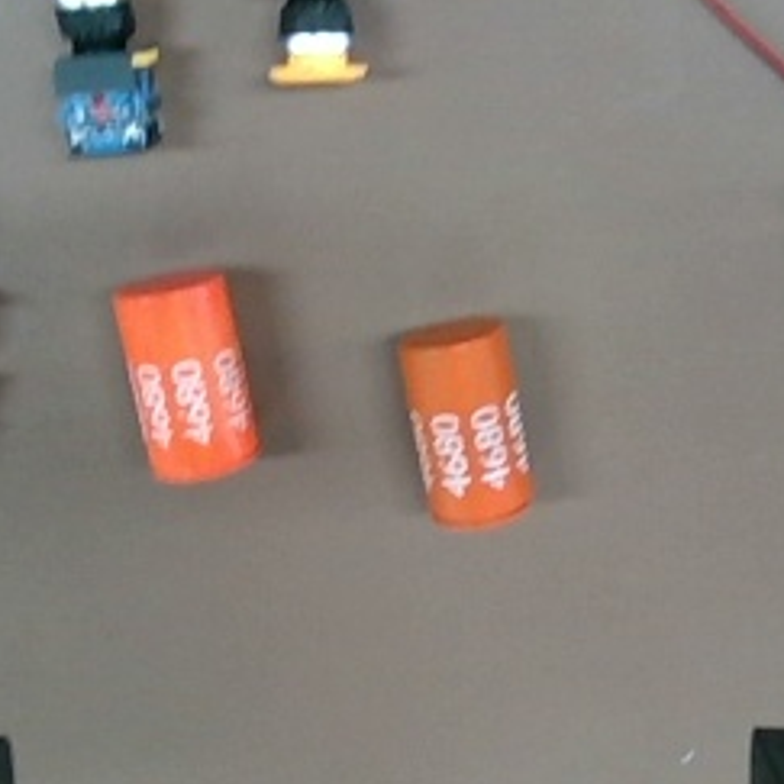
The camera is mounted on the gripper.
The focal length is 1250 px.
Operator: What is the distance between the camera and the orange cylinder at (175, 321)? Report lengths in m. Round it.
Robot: About 0.50 m.
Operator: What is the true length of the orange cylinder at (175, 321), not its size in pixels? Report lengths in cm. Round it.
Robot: About 9 cm.
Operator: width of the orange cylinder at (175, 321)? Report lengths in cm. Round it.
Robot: About 5 cm.
